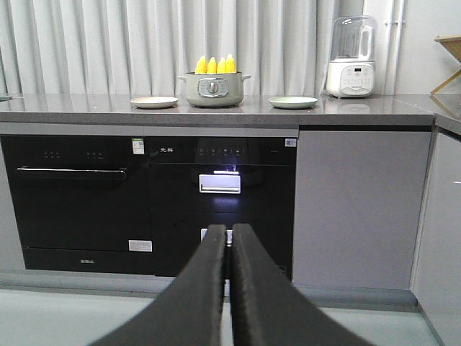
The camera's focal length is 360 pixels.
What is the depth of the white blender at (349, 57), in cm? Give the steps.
Actual size: about 36.2 cm
Endpoints: (349, 97), (351, 17)
Apparent size = sqrt((351 - 349)^2 + (97 - 17)^2) = 80 px
Distance from the camera = focal length * actual size / apparent size = 360 * 36.2 / 80 = 162.9 cm
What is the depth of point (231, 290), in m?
0.117
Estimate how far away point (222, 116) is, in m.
1.324
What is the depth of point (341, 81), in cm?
166.1
